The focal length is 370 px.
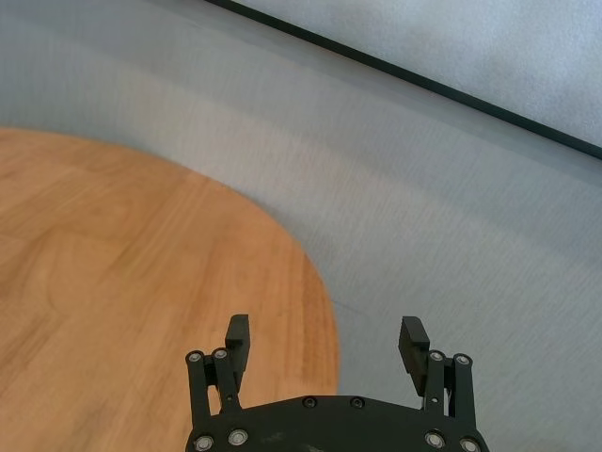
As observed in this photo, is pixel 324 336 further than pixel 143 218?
No

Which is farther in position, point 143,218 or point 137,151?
point 137,151

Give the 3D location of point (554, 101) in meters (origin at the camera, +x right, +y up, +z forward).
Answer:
(0.288, 0.144, 0.417)

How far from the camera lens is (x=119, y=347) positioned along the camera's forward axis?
0.286m

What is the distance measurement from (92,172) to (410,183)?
43.0cm

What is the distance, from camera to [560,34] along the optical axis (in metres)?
0.392

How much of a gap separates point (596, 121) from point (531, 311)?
0.272 metres

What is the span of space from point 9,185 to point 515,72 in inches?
22.94

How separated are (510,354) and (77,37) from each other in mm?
826

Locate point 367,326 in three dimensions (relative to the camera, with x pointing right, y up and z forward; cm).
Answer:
(11.2, -16.5, 62.6)

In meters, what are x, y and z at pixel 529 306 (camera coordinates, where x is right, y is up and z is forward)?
(0.332, -0.114, 0.535)

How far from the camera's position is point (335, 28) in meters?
0.447

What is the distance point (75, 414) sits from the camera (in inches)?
9.25

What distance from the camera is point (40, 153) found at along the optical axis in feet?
1.597

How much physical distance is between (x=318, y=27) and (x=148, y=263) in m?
0.340

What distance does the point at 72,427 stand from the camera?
0.228 metres

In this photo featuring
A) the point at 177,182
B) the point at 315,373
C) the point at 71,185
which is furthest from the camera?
the point at 177,182

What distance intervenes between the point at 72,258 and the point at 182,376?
0.539 ft

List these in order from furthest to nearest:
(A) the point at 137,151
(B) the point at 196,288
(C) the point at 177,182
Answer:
(A) the point at 137,151, (C) the point at 177,182, (B) the point at 196,288

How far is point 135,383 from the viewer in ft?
0.870

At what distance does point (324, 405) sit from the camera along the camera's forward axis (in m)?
0.110

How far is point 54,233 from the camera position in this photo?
36.9cm
